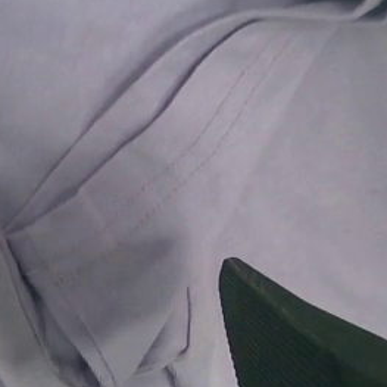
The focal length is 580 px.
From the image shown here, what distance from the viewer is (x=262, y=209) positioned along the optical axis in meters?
0.195

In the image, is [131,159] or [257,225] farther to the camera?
[257,225]

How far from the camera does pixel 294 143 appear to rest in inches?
7.66

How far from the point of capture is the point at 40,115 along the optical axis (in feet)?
0.510

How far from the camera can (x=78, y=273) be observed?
6.37 inches

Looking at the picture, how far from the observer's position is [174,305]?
0.578ft

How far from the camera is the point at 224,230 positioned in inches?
7.39

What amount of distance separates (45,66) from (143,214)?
0.050 m

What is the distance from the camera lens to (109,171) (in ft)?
0.528

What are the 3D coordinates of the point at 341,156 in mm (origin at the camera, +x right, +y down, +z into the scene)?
(48, -12, 203)

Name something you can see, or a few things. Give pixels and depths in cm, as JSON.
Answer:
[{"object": "tucked-in sleeve hem", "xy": [224, 119], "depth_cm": 17.3}]

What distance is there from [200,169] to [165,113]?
0.020 metres

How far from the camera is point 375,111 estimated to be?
20.3 cm

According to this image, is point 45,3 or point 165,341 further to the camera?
point 165,341

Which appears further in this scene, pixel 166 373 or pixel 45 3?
pixel 166 373

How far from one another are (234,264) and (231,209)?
0.049 meters

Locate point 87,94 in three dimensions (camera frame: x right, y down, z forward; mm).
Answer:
(-30, -28, 159)

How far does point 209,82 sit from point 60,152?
0.153 ft
